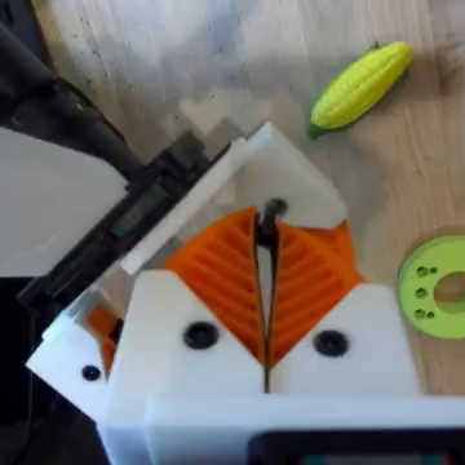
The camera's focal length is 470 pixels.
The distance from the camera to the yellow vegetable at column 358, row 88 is 33.5 cm.
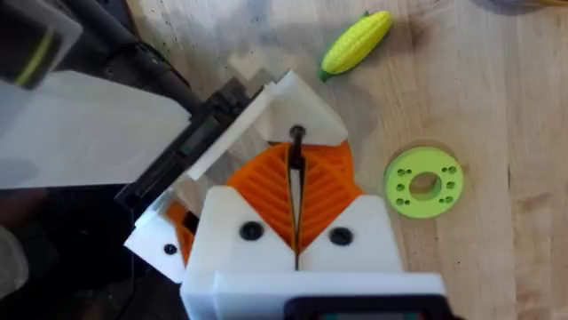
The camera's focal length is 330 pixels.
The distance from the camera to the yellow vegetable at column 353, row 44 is 32.5 cm.
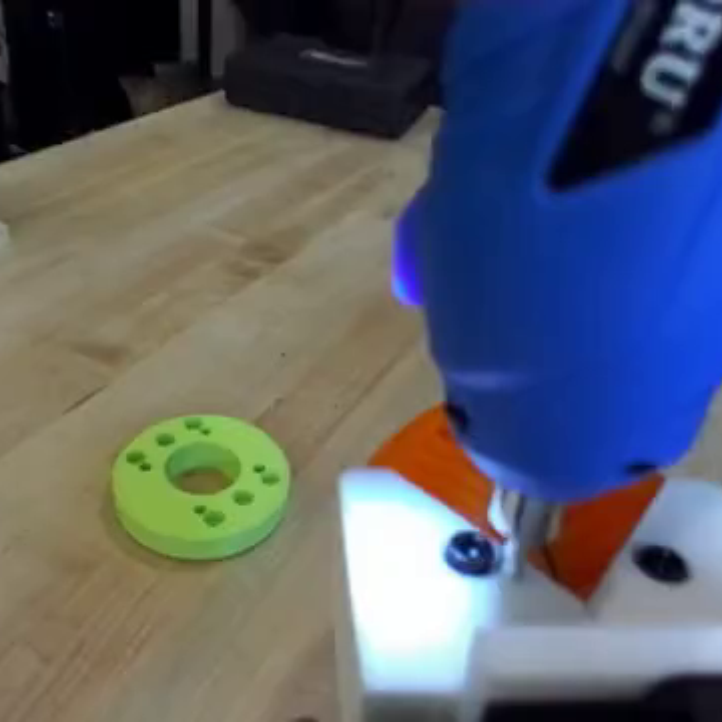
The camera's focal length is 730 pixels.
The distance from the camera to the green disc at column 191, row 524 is 34.1 cm.
